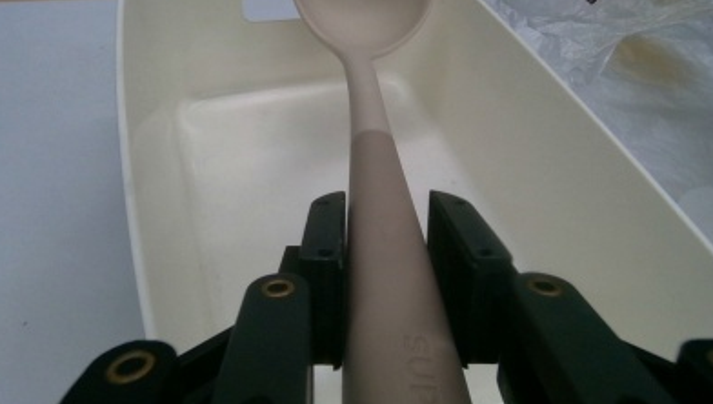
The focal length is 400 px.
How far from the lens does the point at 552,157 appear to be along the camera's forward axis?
0.707 ft

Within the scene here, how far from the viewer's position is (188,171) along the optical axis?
243 millimetres

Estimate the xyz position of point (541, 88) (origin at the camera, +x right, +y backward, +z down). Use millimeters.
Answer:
(100, -215, -62)

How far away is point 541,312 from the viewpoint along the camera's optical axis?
0.064m

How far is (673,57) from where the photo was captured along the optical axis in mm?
444

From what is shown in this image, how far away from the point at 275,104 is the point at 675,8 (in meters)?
0.430

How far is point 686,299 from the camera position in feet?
0.538

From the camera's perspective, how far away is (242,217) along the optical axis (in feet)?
0.764

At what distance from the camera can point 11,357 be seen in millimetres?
174

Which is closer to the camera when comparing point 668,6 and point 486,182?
point 486,182

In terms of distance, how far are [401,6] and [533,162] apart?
12.4 centimetres

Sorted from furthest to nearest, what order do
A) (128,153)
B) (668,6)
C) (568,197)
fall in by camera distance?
1. (668,6)
2. (568,197)
3. (128,153)

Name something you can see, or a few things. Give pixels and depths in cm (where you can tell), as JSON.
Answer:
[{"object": "cream rectangular plastic tub", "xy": [552, 166], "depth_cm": 21.6}, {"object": "beige plastic serving spoon", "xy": [368, 121]}]

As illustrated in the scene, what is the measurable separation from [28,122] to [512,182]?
1.011 feet

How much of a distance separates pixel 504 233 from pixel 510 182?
34 millimetres

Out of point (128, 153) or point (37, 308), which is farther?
point (37, 308)

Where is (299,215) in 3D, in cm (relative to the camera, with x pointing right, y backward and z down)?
(-3.5, -24.0, 0.8)

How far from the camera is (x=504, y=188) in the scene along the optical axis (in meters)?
0.249
